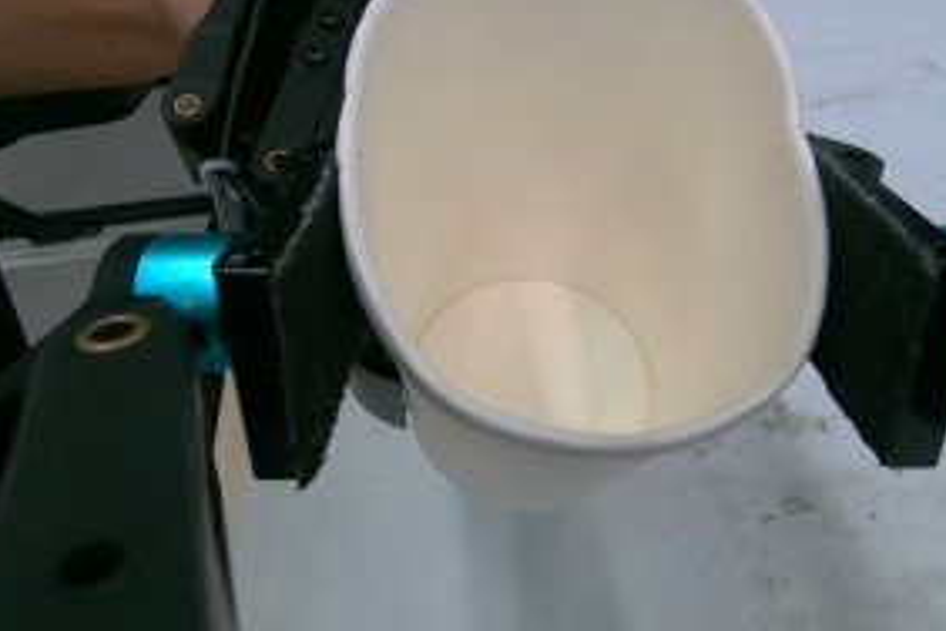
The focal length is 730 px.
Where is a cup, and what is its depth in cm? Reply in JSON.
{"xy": [585, 206], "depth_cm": 13.4}
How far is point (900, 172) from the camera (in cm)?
34.1
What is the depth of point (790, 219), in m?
0.094
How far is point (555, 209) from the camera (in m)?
0.137
